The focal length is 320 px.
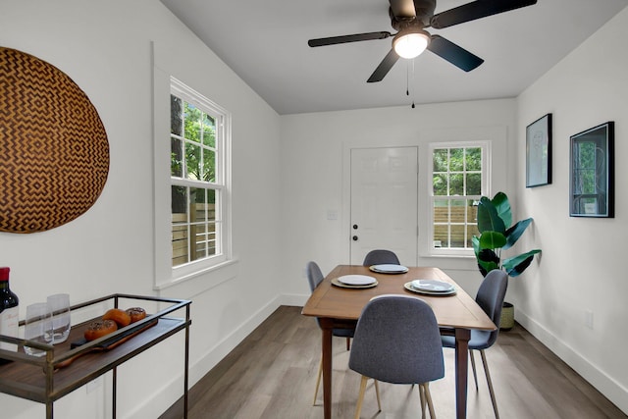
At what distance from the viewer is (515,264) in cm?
325

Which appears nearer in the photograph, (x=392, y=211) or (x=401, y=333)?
(x=401, y=333)

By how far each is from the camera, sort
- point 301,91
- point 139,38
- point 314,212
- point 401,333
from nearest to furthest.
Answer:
1. point 401,333
2. point 139,38
3. point 301,91
4. point 314,212

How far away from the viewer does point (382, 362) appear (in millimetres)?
1499

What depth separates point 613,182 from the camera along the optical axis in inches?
85.9

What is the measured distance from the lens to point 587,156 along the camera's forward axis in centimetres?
246

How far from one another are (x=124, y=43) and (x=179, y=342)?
1879mm

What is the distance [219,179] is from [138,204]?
1.10 meters

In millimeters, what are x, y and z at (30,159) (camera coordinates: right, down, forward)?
(-1072, -189, 1221)

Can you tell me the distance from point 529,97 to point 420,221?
68.8 inches

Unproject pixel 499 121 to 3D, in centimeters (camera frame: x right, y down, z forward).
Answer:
(218, -104, 379)

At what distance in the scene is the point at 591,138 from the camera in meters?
2.40

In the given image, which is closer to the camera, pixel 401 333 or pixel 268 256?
pixel 401 333

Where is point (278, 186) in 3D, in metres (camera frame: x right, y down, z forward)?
(-0.48, -0.30, 4.33)

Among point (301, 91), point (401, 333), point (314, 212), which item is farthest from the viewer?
point (314, 212)

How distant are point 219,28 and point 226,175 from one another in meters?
1.18

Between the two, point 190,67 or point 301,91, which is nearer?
point 190,67

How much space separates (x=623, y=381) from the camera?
6.86ft

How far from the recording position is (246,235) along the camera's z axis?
10.9 ft

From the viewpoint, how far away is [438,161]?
4.04 m

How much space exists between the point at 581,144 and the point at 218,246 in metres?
3.10

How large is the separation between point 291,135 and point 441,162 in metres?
1.97

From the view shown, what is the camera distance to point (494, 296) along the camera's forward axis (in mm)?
2018
